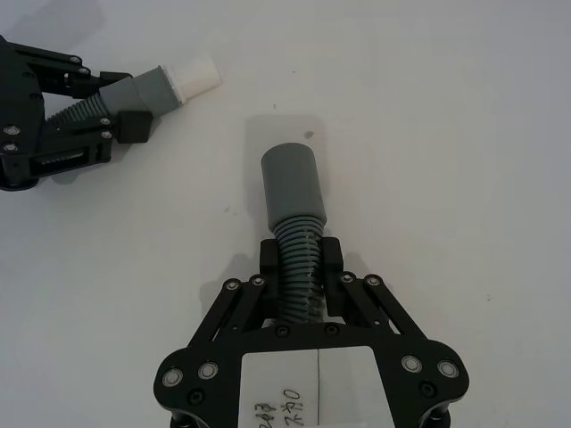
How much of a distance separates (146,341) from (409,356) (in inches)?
5.07

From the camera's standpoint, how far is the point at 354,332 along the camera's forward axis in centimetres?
11.6

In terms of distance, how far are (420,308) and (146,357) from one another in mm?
137

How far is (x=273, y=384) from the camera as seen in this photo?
100mm

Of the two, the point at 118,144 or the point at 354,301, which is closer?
the point at 354,301

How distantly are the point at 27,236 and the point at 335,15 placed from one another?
23.8 cm

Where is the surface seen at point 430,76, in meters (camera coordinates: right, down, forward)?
(0.089, -0.085, 0.216)

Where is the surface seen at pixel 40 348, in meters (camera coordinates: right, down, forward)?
(-0.126, 0.069, 0.178)

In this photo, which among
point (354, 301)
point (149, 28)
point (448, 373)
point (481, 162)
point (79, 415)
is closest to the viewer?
point (448, 373)

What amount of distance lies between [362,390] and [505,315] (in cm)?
10.8

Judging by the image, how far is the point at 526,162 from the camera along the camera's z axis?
7.55 inches

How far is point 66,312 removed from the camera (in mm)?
183

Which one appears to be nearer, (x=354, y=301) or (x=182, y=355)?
(x=182, y=355)

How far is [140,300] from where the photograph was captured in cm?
18.2

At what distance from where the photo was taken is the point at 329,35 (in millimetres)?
232

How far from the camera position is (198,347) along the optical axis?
11.3 cm

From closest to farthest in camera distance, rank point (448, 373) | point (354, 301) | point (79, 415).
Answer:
point (448, 373)
point (354, 301)
point (79, 415)

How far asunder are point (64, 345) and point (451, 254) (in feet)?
0.664

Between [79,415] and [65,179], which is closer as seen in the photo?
[79,415]

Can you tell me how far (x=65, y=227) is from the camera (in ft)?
0.652

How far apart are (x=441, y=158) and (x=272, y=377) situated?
6.03 inches

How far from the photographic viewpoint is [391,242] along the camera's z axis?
18.2 centimetres

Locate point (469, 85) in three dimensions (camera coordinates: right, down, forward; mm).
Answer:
(111, -78, 211)
